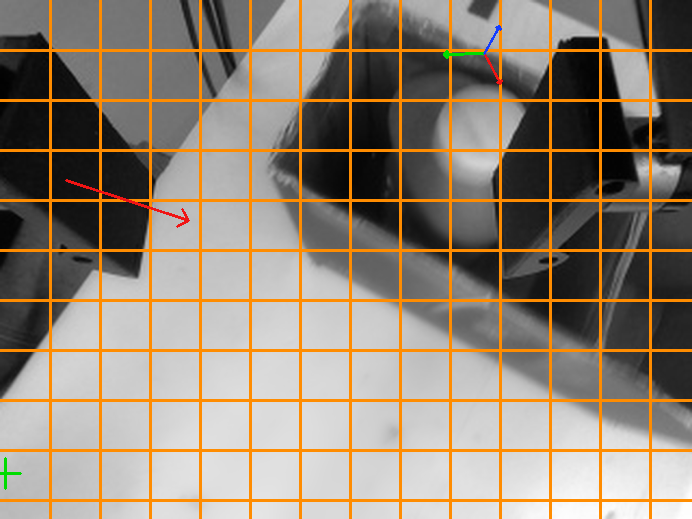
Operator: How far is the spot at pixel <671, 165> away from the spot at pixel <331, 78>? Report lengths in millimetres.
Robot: 166 mm.
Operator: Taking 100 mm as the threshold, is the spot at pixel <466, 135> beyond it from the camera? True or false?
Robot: True.
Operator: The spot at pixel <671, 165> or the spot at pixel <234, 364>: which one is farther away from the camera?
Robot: The spot at pixel <234, 364>.
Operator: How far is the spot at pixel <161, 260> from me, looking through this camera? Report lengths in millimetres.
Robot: 365 mm.
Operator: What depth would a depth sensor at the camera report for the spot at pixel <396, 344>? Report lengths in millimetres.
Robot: 340 mm.
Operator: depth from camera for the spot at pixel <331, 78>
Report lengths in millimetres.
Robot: 214 mm.
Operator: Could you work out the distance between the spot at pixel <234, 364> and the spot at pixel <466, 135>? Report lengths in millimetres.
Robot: 239 mm.
